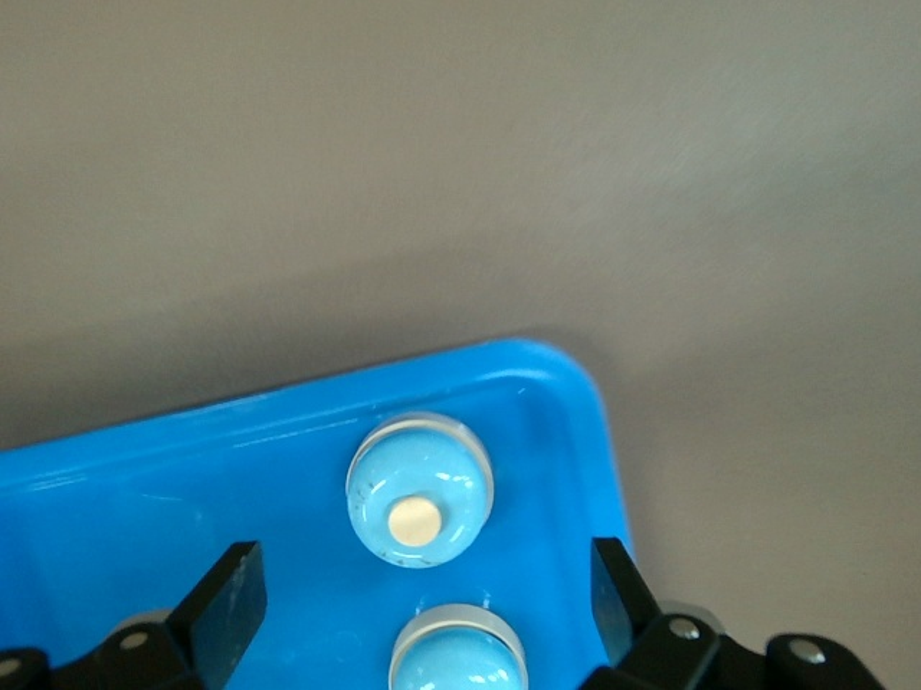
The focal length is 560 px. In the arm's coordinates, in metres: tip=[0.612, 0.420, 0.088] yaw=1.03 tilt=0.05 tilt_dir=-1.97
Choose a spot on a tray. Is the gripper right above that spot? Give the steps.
Tray: pixel (171, 489)
Where the gripper would land: (441, 483)
Error right in the picture ≈ -0.126 m
Error up in the picture ≈ -0.015 m
Picture right, in the arm's axes = (cos(yaw), sin(yaw)) = (cos(1.03), sin(1.03)) = (0.515, 0.857)
Picture up, in the arm's axes = (-sin(yaw), cos(yaw)) = (-0.857, 0.515)
Move = error right × picture right + error up × picture up = -0.126 × (0.515, 0.857) + (-0.015) × (-0.857, 0.515) = (-0.052, -0.116) m
Goal = tip + move = (0.612, 0.420) + (-0.052, -0.116) = (0.560, 0.304) m
Distance to move = √((-0.052)² + (-0.116)²) = 0.127 m
Lined up (within 0.02 m)? 0.127 ≥ 0.02, so no
